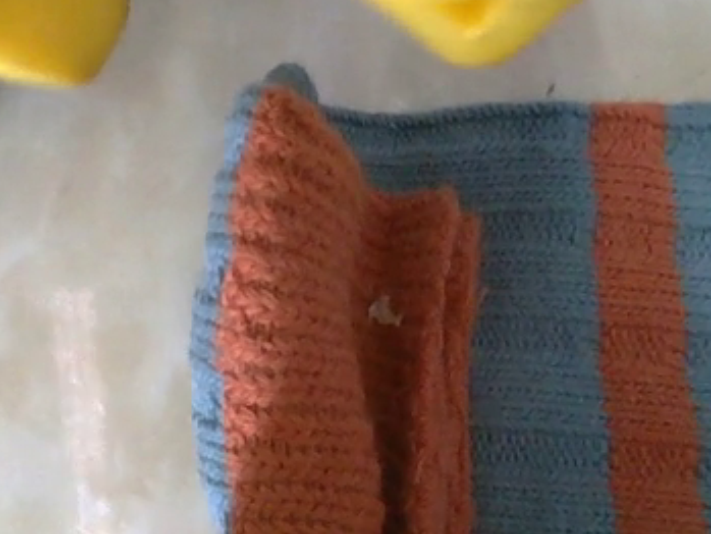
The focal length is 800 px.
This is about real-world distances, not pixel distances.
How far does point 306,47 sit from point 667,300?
62 mm

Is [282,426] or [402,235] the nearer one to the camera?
[282,426]

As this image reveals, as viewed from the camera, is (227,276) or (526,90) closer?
(227,276)

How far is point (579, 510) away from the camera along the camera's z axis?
0.100m

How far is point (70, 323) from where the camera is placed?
0.380ft

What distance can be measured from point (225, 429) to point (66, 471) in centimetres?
4.4

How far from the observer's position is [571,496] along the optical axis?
10.1 cm

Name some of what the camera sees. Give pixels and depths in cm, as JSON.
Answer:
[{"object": "blue-grey sock", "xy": [697, 400], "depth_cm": 10.3}]

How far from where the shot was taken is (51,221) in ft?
0.393

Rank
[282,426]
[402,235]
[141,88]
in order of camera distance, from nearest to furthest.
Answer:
[282,426], [402,235], [141,88]

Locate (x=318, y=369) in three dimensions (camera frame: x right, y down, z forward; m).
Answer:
(-0.004, 0.011, 0.083)

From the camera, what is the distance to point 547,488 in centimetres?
10.1

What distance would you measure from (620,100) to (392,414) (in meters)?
0.055

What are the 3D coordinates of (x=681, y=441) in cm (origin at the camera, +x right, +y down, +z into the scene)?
(4.0, 2.2, 10.2)

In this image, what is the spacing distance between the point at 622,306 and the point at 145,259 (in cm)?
6.6

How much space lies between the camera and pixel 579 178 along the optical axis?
0.359ft

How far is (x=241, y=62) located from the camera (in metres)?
0.122

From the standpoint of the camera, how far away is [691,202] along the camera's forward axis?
0.357 feet
